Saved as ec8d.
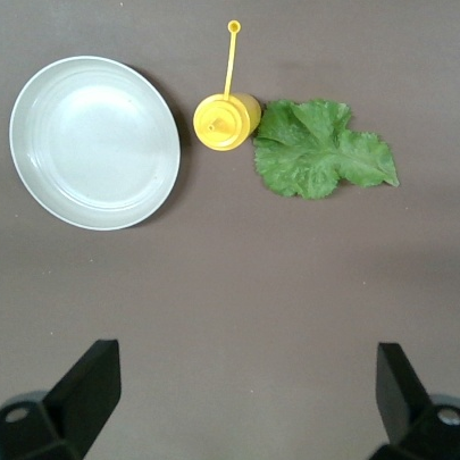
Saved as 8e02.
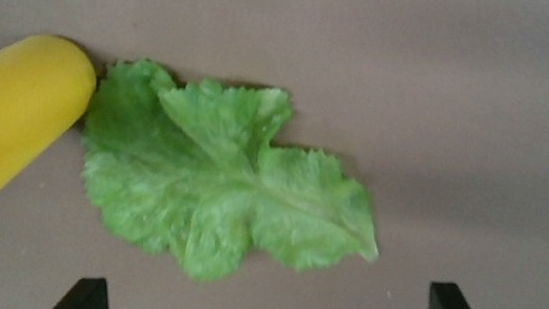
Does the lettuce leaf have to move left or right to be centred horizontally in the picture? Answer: Right
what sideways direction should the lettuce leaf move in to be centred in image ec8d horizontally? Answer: Left
